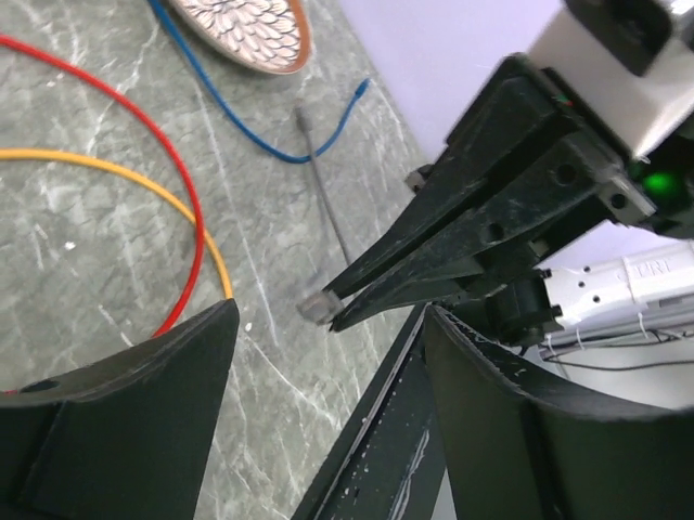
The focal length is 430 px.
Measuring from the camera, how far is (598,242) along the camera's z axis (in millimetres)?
742

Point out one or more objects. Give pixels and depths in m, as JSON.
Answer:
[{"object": "grey plug", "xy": [315, 309], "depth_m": 0.169}]

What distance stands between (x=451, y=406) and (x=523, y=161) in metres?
0.101

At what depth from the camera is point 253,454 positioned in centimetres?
31.9

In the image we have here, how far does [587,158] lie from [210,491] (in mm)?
296

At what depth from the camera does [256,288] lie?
0.372m

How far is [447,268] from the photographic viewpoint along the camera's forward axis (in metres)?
0.182

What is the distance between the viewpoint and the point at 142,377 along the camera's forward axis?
8.3cm

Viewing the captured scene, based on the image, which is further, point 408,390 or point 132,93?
point 408,390

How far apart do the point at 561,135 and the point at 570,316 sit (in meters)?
0.381

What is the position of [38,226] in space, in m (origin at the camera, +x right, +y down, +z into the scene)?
(-0.191, -0.022, 0.261)

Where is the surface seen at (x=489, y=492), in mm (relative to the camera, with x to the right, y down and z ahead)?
(27, 44, 80)

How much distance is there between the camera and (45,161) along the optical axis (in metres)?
0.276

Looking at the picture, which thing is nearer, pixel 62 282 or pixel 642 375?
pixel 62 282

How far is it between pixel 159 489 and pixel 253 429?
25.2 cm

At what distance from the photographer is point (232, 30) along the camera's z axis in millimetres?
448

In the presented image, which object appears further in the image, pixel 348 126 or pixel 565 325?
pixel 348 126

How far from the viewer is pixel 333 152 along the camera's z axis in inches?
20.94
